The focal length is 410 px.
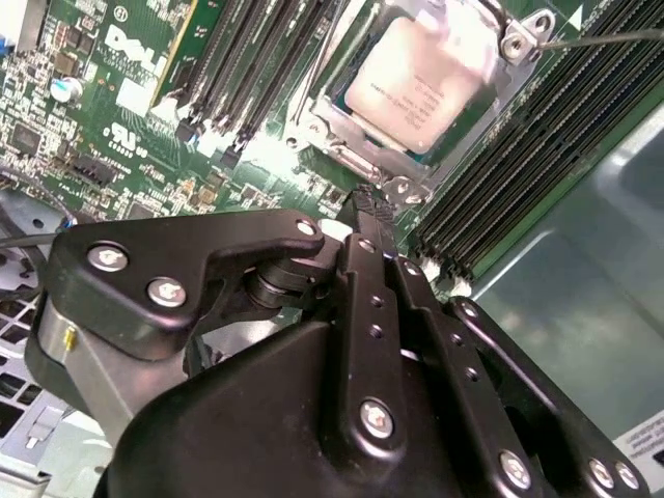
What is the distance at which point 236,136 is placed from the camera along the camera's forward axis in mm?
174

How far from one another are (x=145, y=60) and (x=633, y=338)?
208 millimetres

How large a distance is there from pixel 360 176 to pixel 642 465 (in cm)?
14.1

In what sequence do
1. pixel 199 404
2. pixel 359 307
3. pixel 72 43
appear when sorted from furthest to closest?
pixel 72 43 → pixel 359 307 → pixel 199 404

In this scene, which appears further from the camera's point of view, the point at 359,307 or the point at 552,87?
the point at 552,87

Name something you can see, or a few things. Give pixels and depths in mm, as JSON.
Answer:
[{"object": "cpu cover", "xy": [330, 118], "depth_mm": 172}]

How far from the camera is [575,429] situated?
88 millimetres

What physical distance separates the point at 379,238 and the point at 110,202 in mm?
141

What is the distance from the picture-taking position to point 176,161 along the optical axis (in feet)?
0.621

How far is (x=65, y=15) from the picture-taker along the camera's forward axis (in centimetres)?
16.0

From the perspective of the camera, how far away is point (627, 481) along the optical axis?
0.262 feet

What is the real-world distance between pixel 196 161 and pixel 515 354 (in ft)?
0.501

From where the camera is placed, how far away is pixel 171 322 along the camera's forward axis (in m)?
0.067

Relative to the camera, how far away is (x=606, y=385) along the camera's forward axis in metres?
0.133

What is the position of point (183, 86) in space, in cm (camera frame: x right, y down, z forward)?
(-5.9, -6.4, 16.3)

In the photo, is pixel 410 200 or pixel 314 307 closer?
pixel 314 307

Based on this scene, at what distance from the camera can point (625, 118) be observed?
0.566 ft

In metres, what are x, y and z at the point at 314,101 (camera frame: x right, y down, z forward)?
(-0.006, -0.060, 0.170)
